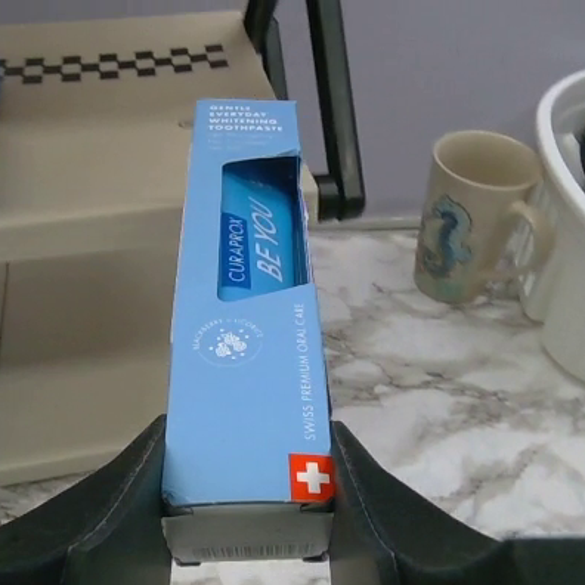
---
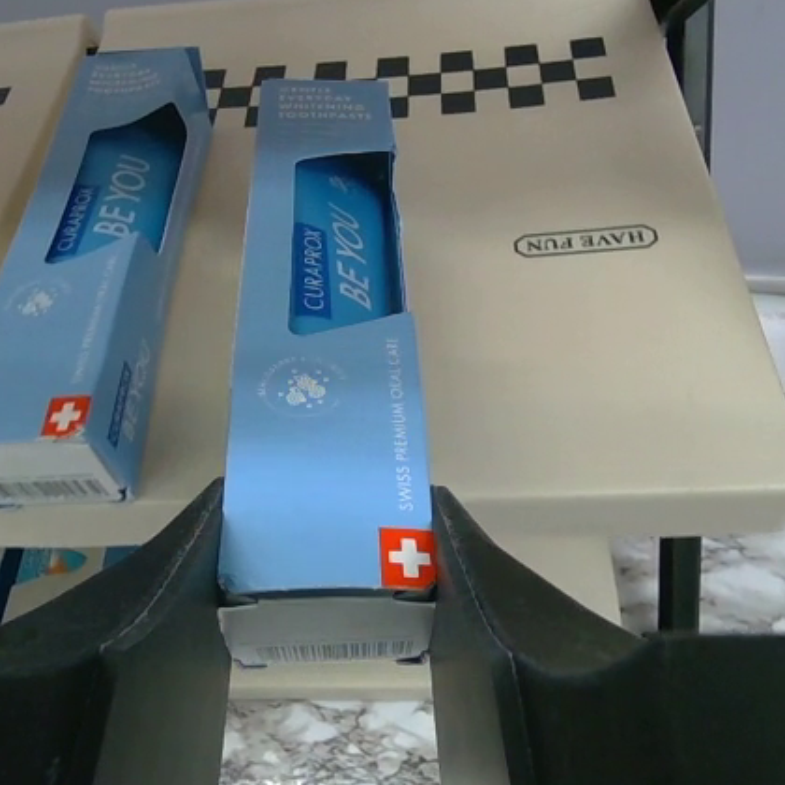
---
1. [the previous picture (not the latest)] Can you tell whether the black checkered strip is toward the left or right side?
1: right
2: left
2
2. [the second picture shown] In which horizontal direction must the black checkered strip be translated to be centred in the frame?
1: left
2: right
1
